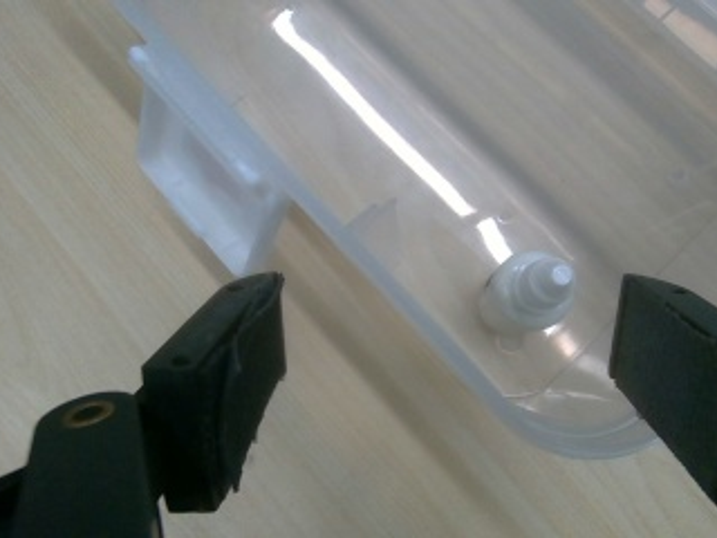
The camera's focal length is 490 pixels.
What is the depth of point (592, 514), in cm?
22.0
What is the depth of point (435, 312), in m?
0.236
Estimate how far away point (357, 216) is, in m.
0.245
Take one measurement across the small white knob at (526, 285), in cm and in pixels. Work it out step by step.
Actual span ≈ 3.1 cm
Edge pixels: (526, 252), (526, 332)
Span in the image = 332 - 252 = 80 px
